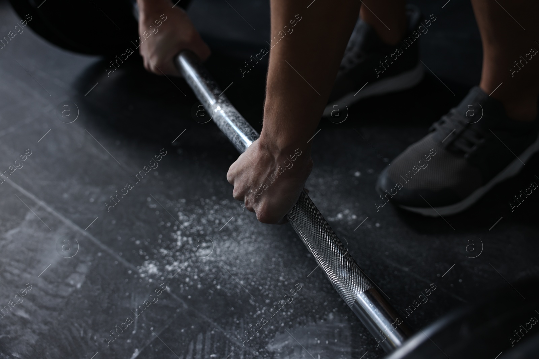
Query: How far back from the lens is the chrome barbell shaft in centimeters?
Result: 62.0 centimetres
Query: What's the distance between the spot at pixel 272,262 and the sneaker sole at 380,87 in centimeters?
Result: 37.8 centimetres
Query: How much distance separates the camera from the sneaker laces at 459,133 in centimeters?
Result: 75.9 centimetres
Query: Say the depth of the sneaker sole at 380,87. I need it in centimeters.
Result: 92.7 centimetres
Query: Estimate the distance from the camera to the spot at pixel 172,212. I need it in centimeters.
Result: 78.3 centimetres
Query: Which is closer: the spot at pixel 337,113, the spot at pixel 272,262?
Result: the spot at pixel 272,262
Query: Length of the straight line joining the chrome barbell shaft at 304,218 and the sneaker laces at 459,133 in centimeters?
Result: 28.1 centimetres
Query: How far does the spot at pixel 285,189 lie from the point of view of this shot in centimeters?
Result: 61.2 centimetres
